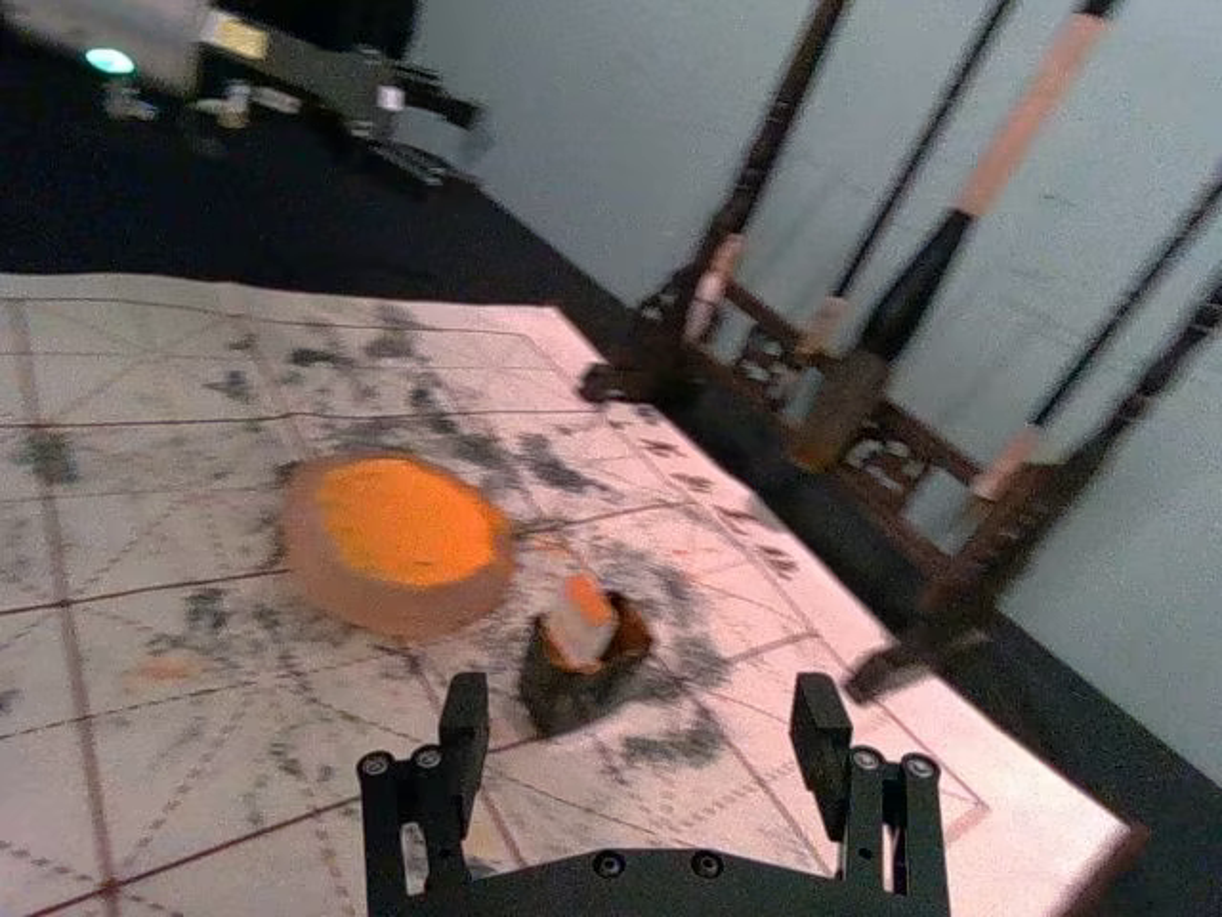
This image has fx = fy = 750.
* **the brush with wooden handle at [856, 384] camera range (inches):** 14.3
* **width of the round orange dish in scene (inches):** 3.5
